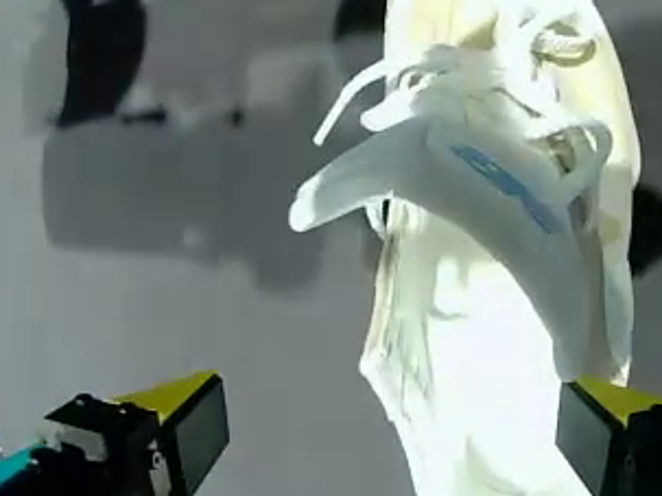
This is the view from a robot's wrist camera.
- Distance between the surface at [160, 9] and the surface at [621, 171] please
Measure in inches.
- That's roughly 12.5 in.
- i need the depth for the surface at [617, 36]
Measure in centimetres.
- Looks like 17.1 cm.
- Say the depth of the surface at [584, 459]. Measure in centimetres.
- That's 8.0 cm.
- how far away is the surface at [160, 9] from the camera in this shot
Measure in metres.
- The depth is 0.294 m.
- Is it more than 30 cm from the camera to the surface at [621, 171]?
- no
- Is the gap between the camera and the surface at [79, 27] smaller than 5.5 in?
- no
